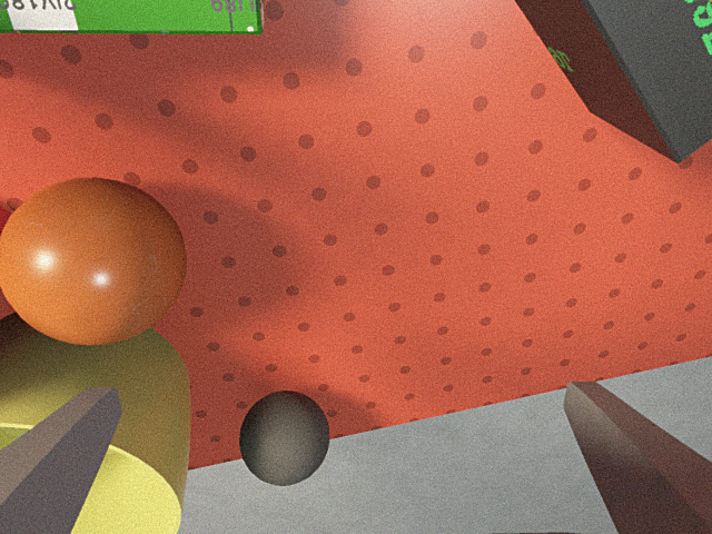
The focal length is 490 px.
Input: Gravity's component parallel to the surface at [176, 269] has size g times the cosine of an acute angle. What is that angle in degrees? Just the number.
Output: 16
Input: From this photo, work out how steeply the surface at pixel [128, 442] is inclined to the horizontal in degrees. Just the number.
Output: 89
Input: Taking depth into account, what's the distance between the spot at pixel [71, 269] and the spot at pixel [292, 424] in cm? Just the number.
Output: 9.2
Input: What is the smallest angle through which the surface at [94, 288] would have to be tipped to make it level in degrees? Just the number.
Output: 23
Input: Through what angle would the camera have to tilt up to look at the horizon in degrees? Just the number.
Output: 55
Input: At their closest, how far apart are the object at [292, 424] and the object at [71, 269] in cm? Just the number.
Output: 5.7
